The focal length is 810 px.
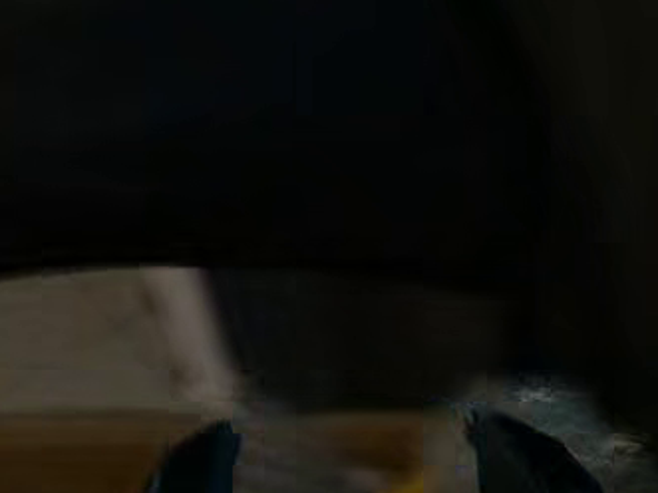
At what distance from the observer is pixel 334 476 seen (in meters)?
0.285

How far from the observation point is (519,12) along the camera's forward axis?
360 mm

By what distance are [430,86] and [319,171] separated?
61 mm

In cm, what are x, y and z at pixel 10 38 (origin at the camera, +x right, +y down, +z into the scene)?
(-14.8, -9.6, 38.5)

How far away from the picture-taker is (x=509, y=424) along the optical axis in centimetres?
10.3

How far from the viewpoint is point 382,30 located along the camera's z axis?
36.0 centimetres

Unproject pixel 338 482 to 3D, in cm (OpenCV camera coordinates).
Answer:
(0.4, 8.3, 28.2)

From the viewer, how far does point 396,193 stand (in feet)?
1.223

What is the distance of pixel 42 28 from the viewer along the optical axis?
0.382m

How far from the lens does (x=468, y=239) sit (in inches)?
14.72

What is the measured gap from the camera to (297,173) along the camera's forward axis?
14.87 inches

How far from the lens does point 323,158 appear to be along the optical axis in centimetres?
37.4

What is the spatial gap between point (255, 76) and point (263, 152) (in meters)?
0.033

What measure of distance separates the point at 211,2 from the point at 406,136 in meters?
0.104

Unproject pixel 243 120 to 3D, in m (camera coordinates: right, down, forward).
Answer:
(-0.039, -0.057, 0.376)

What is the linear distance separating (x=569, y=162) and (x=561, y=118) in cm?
1.9

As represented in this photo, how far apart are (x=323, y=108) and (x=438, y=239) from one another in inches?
3.09

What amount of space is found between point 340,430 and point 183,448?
0.209m
